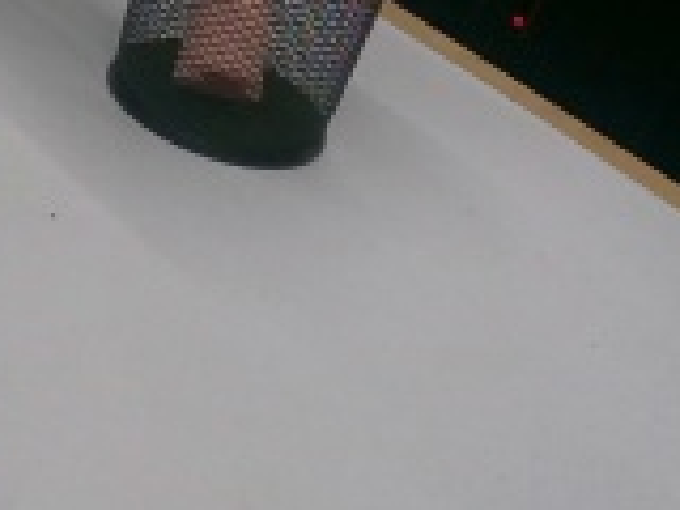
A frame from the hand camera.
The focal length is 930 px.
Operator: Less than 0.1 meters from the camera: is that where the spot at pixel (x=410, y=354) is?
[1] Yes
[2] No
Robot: 2
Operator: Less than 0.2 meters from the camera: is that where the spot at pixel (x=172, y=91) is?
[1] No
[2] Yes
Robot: 1
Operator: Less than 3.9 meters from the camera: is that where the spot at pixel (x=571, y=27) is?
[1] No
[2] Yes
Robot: 2
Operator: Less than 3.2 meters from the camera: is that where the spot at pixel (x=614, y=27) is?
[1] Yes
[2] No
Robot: 1
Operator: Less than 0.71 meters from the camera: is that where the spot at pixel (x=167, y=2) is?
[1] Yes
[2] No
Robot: 1
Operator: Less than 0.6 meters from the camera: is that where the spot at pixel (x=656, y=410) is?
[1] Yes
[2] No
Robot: 1
